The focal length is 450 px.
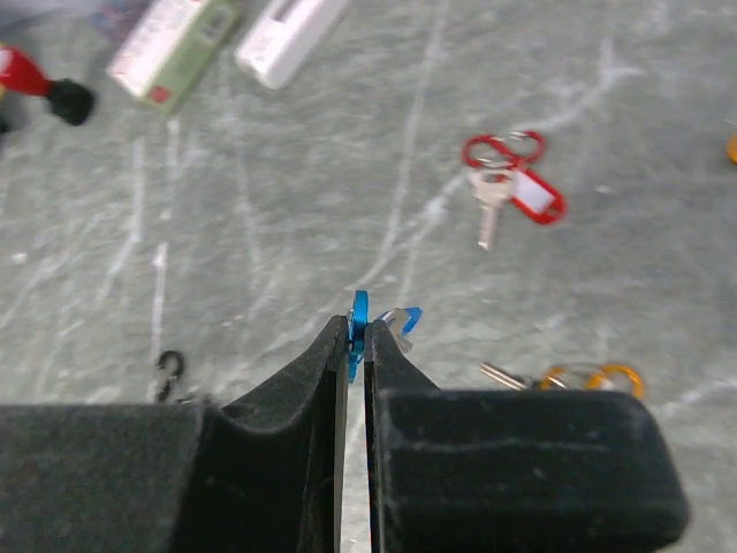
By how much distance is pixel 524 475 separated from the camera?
30 millimetres

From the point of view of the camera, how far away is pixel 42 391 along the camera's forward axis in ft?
1.296

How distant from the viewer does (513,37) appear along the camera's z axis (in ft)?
1.012

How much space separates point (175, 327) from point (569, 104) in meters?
0.328

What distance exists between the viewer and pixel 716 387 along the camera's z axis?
23.3cm

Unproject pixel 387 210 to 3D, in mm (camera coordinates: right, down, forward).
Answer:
(7, -44, 316)

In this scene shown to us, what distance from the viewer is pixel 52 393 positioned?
1.282 feet

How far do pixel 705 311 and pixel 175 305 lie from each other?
14.17 inches

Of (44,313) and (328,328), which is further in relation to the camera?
(44,313)

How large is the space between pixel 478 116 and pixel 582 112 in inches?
2.55

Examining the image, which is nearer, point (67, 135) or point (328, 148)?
point (328, 148)

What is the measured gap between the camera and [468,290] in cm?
28.6

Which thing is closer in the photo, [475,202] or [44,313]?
[475,202]

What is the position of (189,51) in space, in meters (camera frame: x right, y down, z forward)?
(-0.158, -0.187, 0.378)

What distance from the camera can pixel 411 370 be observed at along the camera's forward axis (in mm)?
97

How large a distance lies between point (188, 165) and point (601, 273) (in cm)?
33.1

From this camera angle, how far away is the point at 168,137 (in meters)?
0.401

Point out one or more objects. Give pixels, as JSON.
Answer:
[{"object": "blue clip", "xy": [359, 310]}]
